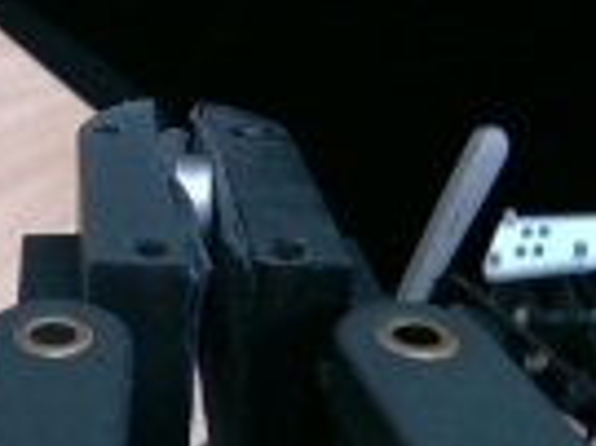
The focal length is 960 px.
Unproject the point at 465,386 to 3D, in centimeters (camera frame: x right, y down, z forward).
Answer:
(1.1, 1.1, 7.2)

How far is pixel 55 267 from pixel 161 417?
1.7 centimetres

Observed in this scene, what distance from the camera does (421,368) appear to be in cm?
7.3

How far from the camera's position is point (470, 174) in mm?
330

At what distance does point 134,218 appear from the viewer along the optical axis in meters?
0.086

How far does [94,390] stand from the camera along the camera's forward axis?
0.065 meters

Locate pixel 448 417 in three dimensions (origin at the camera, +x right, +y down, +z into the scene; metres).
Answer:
(0.009, 0.013, 0.069)

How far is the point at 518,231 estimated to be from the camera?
1.461 feet

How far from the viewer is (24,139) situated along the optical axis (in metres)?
0.503

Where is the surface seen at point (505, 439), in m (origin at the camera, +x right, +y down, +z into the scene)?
(0.013, 0.014, 0.067)

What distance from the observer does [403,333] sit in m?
0.079

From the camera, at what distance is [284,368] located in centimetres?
8.4

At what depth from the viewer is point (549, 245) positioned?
0.434 m
